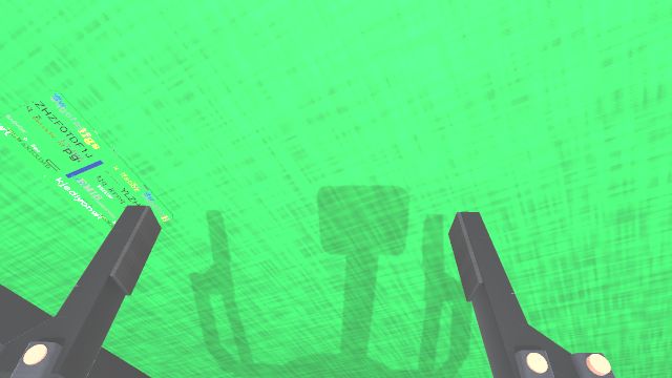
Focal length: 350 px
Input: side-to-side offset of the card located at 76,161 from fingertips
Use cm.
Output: 12.9cm to the left
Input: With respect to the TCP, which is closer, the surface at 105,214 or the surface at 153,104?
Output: the surface at 153,104
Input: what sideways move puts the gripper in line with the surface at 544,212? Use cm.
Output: 12.3cm to the right
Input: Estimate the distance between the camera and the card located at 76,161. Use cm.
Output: roughly 18.8cm
